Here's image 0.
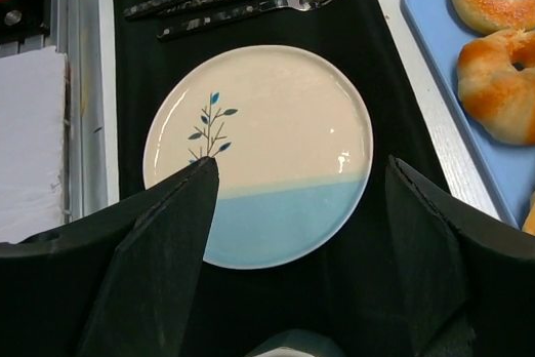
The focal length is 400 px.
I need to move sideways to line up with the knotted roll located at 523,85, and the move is 173 mm right.
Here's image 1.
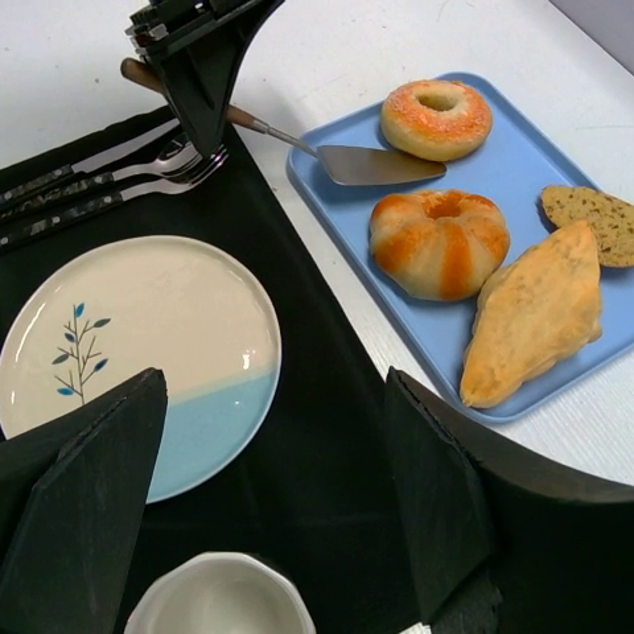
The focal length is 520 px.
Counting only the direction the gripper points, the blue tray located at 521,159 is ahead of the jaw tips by 333 mm.
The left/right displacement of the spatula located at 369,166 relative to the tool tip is 68 mm right.
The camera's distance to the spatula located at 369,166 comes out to 451 mm.
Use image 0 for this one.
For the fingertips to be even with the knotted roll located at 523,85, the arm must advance 149 mm.
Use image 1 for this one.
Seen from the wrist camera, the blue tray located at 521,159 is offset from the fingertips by 209 mm right.
